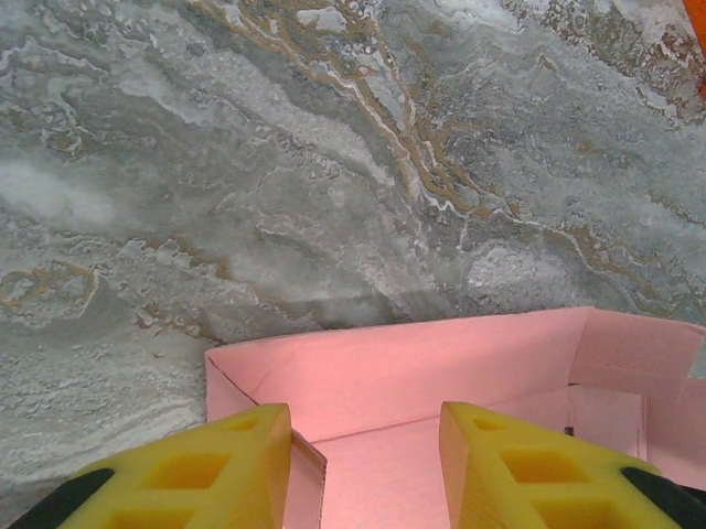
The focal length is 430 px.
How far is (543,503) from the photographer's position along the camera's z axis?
0.185 feet

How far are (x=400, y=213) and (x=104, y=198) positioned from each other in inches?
3.60

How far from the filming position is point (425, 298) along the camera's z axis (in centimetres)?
15.7

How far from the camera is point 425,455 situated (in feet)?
0.514

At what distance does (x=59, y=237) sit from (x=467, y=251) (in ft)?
0.428

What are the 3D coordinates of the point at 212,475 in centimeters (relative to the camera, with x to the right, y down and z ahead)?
(-2.4, 3.5, 7.2)

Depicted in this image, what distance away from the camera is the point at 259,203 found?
5.27 inches

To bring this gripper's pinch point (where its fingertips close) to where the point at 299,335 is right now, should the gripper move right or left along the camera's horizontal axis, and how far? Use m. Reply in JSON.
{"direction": "left", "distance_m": 0.020}

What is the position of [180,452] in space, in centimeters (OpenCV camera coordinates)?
(-2.9, 3.0, 7.0)

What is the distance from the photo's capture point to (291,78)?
13.7 cm

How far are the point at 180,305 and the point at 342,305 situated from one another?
0.050m

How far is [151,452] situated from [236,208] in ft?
0.257

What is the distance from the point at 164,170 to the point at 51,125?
29 millimetres

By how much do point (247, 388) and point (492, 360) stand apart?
9.3cm

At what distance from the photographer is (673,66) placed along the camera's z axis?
0.208 meters

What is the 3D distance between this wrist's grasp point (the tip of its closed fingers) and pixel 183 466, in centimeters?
3.7

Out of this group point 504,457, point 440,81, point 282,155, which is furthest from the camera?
point 440,81

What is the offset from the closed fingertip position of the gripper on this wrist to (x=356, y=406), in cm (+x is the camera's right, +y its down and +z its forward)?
(-0.2, 1.2, 5.3)

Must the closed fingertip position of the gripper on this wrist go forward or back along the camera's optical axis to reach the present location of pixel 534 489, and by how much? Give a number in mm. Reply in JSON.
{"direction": "back", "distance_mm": 35}

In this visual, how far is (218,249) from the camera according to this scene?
12.9 cm

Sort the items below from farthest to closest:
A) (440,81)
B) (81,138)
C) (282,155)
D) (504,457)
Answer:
1. (440,81)
2. (282,155)
3. (81,138)
4. (504,457)

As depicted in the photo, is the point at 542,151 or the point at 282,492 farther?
the point at 542,151

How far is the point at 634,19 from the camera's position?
0.197 metres

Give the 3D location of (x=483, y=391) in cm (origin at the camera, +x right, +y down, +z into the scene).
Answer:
(4.8, 4.9, 16.7)

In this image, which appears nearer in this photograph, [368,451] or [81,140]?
[81,140]

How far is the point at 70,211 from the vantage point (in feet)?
0.376

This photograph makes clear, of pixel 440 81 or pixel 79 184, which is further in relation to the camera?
pixel 440 81
